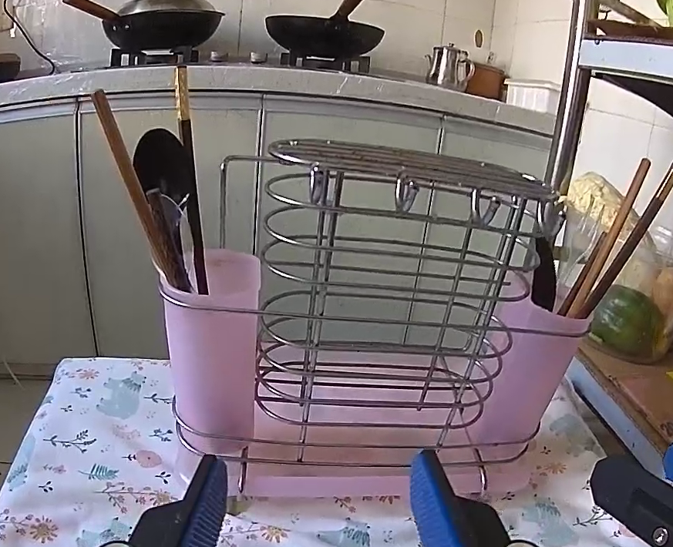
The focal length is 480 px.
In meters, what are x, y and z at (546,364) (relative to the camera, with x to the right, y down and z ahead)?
(0.137, 0.055, 0.283)

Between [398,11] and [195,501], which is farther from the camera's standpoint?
[398,11]

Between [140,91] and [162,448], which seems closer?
[162,448]

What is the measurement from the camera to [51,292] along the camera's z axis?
0.999 meters

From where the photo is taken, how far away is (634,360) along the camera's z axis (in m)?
0.512

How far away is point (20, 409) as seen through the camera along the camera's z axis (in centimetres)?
96.9

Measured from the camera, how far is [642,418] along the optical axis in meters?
0.417

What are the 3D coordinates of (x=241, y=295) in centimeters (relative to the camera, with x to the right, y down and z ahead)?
(-5.0, 1.1, 24.8)

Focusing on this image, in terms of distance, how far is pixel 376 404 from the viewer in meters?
0.368

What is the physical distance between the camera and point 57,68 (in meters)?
1.254

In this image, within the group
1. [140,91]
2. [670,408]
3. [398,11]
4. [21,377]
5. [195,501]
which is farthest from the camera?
[398,11]

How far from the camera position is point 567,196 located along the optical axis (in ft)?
1.944

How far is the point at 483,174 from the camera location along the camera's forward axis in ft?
0.826

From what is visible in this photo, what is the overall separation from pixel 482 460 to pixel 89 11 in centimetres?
112.8

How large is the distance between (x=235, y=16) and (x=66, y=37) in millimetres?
556

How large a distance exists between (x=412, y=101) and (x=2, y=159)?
0.911 m

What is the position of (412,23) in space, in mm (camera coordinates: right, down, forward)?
(257, -855, 1441)

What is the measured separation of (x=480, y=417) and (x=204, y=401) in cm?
19.2

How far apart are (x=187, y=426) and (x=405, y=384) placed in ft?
0.632

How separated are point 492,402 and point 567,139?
44.5 centimetres

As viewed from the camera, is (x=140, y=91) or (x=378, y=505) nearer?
(x=378, y=505)

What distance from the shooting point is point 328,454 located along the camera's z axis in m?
0.312

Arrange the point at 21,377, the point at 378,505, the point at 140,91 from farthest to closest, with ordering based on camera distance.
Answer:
1. the point at 21,377
2. the point at 140,91
3. the point at 378,505
